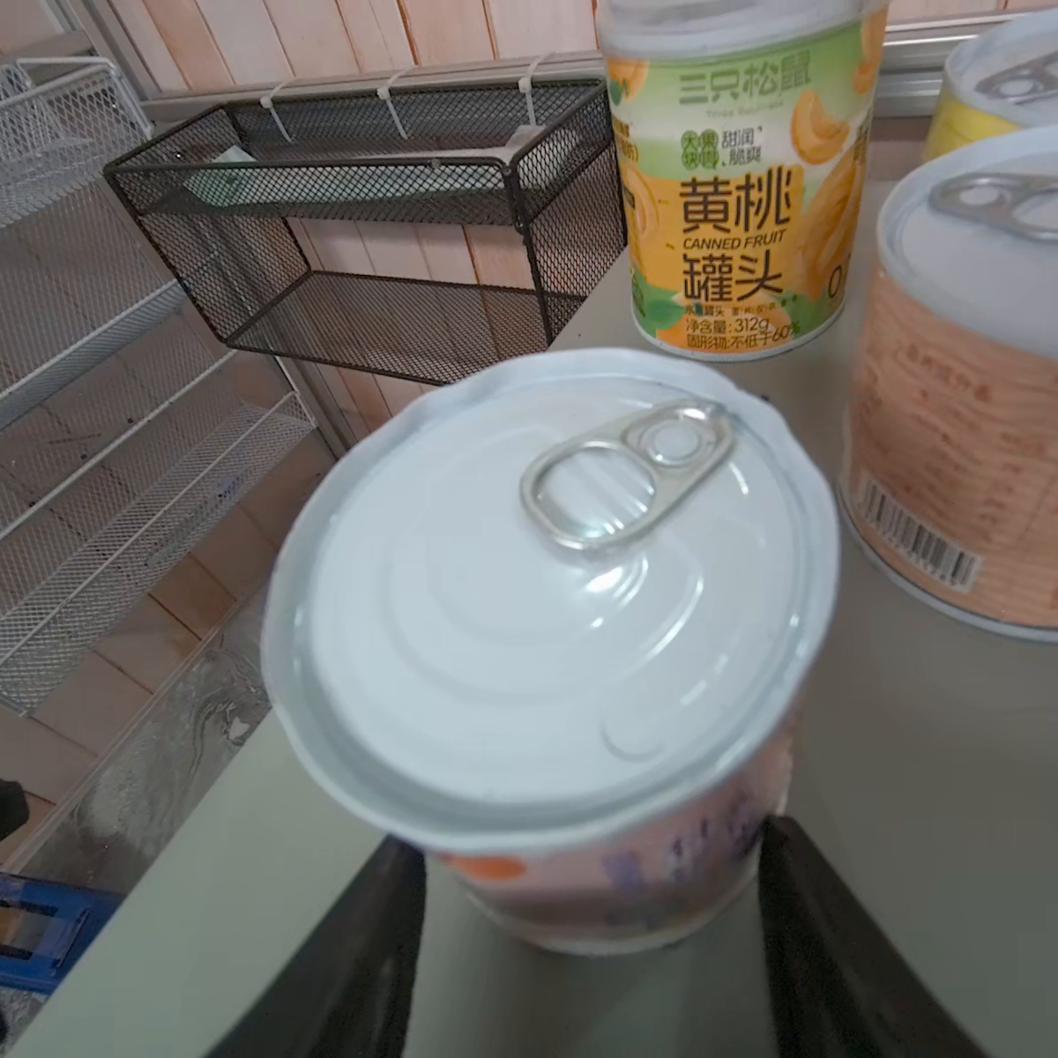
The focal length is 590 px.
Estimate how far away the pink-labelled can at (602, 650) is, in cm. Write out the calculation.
Physical size ≈ 7.0 cm
Edge pixels: (276, 569), (795, 699)
Apparent size = sqrt((795 - 276)^2 + (699 - 569)^2) = 535 px
Distance = focal length * physical size / apparent size = 590 * 7.0 / 535 = 7.7 cm
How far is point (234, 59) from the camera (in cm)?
46.9
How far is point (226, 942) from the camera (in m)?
0.110
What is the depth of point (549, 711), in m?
0.066
